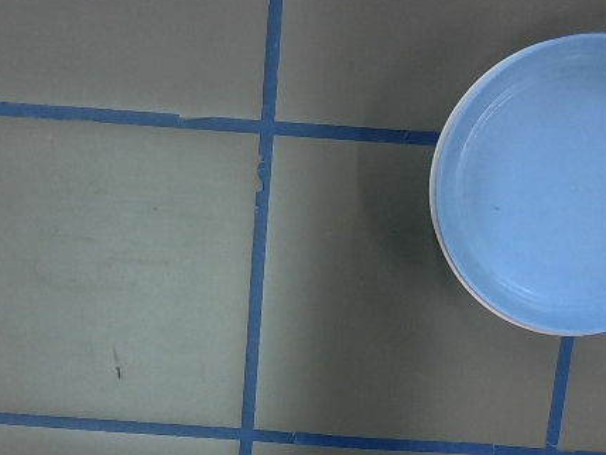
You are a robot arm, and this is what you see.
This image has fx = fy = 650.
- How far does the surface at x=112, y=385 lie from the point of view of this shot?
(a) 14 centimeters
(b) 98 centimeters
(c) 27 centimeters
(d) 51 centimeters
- (d)
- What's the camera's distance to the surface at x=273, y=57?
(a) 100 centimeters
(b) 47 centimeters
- (b)
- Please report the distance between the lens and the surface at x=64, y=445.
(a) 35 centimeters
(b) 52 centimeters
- (b)
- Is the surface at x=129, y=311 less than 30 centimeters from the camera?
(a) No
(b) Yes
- (a)
